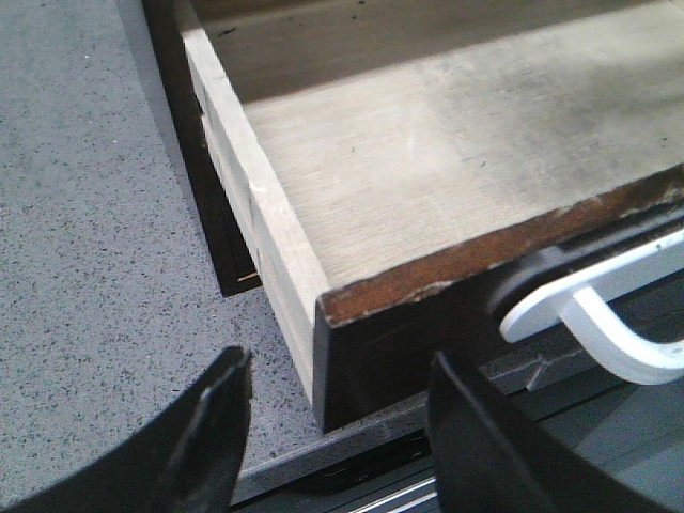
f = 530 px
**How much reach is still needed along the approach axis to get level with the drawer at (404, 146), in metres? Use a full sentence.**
Measured along the approach axis, the fingertips are short of the drawer at (404, 146) by 0.159 m.

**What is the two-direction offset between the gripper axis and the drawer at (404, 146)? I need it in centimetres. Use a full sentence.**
Aligning the claw with the drawer at (404, 146) in the gripper's frame takes 3.3 cm right and 2.2 cm up.

